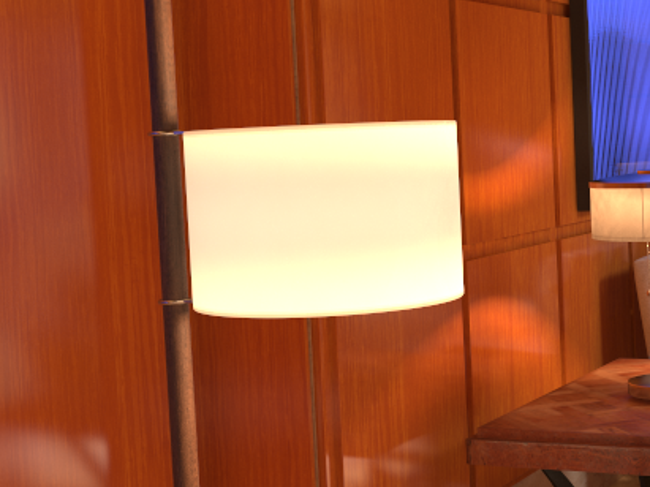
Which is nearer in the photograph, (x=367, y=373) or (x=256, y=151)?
(x=256, y=151)

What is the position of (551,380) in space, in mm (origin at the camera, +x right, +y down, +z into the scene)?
(793, 481, 4869)

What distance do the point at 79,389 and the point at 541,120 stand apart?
2.12 m

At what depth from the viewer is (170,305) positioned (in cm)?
165

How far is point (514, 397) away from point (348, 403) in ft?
3.59

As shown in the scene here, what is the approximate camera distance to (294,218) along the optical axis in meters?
1.42

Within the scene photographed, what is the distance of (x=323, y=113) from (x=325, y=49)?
160 millimetres

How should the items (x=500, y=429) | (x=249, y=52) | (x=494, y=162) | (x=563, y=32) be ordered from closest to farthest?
1. (x=249, y=52)
2. (x=500, y=429)
3. (x=494, y=162)
4. (x=563, y=32)

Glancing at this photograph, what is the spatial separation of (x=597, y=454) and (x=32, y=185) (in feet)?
5.30

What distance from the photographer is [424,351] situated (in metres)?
4.02

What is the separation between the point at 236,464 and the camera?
146 inches

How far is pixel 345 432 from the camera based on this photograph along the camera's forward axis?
3635 millimetres

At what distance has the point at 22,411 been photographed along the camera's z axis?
10.4ft

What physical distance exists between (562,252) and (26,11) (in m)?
2.39

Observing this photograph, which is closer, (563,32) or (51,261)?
(51,261)

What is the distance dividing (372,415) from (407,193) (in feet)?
7.78

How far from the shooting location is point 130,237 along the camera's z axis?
137 inches

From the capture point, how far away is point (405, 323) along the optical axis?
12.9 ft

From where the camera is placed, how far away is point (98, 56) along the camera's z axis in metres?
3.40

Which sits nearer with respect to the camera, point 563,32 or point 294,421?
point 294,421

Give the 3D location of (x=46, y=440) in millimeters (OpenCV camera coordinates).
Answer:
(-617, 441, 3236)

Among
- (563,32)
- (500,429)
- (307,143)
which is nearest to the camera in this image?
(307,143)

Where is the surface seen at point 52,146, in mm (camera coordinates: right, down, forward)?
(-609, -220, 3262)
